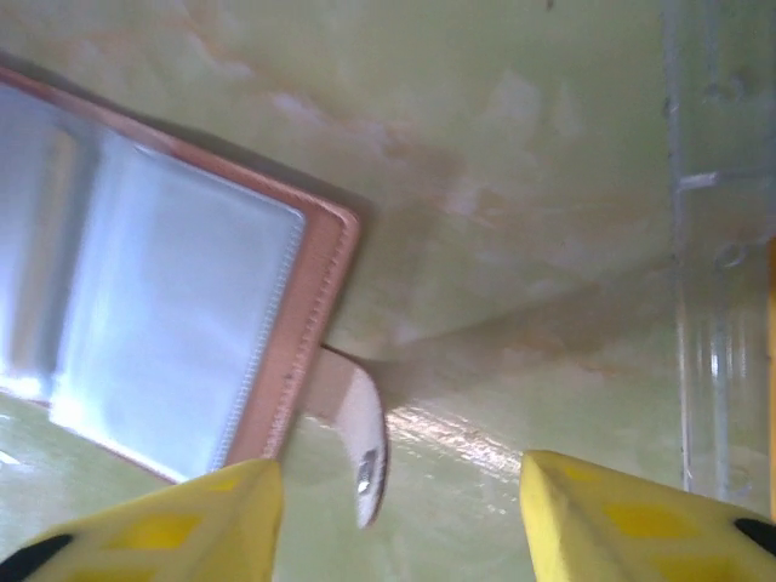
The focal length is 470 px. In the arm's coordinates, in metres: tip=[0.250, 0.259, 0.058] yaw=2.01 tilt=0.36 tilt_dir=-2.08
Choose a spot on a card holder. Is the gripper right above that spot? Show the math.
Card holder: at (171, 275)
Spot straight below the gripper: (433, 394)
Offset right in the picture ≈ -0.079 m
Offset up in the picture ≈ 0.036 m
Picture right, in the arm's axes = (cos(yaw), sin(yaw)) = (cos(2.01), sin(2.01)) = (-0.425, 0.905)
Picture up, in the arm's axes = (-sin(yaw), cos(yaw)) = (-0.905, -0.425)
Move = offset right × picture right + offset up × picture up = -0.079 × (-0.425, 0.905) + 0.036 × (-0.905, -0.425) = (0.001, -0.087) m
New position = tip + move = (0.250, 0.259) + (0.001, -0.087) = (0.251, 0.172) m
Length of the move = √(0.001² + (-0.087)²) = 0.087 m
Lined up (within 0.02 m)? 0.087 ≥ 0.02, so no
